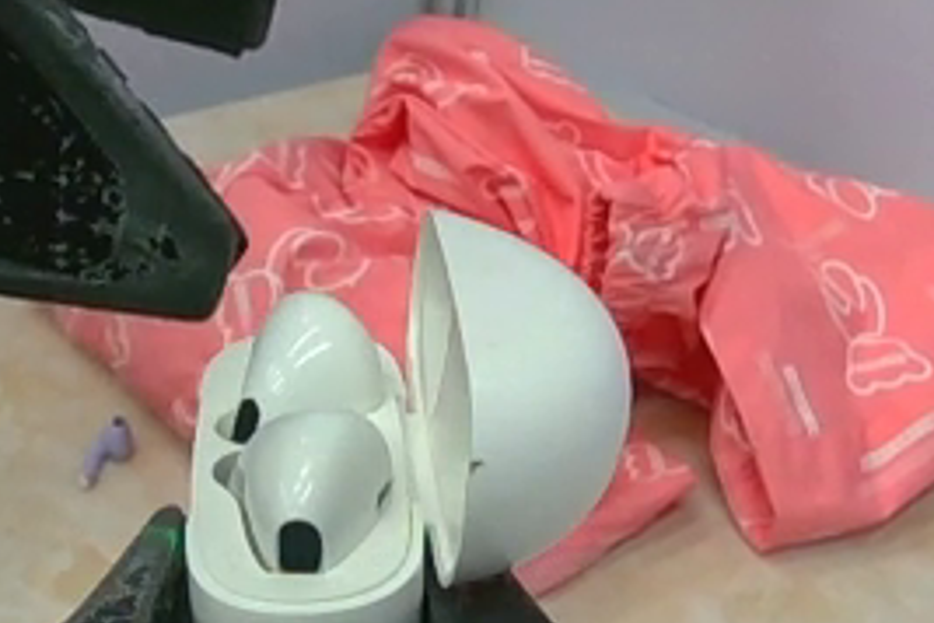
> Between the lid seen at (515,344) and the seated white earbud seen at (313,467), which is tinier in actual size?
seated white earbud
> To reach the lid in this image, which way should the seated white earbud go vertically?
up
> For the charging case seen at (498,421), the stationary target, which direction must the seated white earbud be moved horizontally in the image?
right
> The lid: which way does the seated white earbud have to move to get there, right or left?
right
